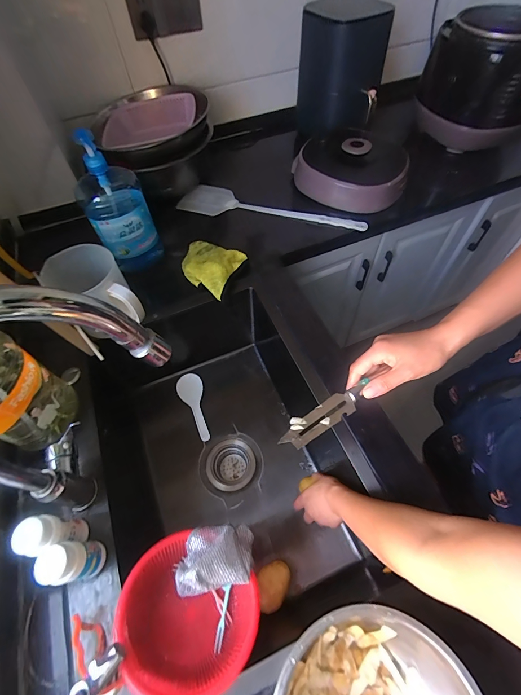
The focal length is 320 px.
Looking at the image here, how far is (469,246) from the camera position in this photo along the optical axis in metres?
1.03

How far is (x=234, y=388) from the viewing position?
2.537 feet

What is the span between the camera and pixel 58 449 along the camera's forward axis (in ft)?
1.48

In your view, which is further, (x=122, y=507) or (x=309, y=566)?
(x=122, y=507)

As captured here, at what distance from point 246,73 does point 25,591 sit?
4.223ft

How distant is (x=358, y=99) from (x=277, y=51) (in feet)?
1.02

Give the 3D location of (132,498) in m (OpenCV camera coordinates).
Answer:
(-0.443, 0.525, 1.100)

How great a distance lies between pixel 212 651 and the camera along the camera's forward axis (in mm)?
411

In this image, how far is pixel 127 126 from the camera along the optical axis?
2.820ft

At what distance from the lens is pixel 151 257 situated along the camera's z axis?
2.462 feet

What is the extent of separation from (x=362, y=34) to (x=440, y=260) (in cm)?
65.0

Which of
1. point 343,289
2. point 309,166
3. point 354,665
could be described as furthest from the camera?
point 343,289

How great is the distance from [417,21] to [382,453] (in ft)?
4.27

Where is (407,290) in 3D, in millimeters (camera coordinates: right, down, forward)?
(516, -199, 1113)

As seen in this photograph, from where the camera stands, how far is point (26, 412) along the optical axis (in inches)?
17.85

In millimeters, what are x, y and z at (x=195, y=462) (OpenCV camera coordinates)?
(-252, 446, 1228)

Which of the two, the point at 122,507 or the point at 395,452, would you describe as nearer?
the point at 395,452

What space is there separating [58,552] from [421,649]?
1.380 ft

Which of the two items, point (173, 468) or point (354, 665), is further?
point (173, 468)

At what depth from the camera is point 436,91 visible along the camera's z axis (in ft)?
2.84

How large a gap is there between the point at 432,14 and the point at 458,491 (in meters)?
1.36

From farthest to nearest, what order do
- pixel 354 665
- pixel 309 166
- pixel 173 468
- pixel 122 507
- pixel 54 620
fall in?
pixel 173 468 > pixel 122 507 > pixel 309 166 > pixel 54 620 > pixel 354 665

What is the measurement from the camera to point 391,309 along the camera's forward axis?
1.19 m
